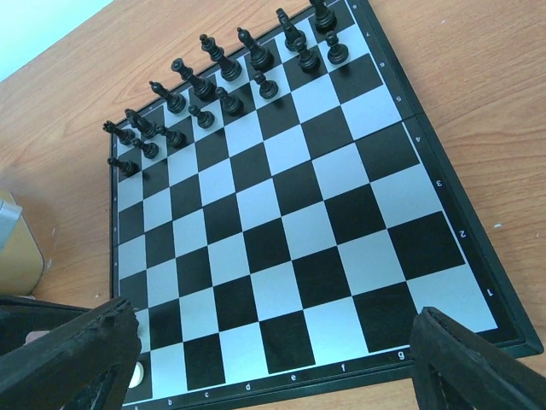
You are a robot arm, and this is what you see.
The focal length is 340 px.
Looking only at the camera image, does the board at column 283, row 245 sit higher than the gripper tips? yes
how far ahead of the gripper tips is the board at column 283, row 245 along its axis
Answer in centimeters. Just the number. 11.6
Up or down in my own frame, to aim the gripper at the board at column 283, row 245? down
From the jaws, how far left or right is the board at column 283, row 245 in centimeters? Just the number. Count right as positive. +0.4
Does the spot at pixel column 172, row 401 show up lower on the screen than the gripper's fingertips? yes
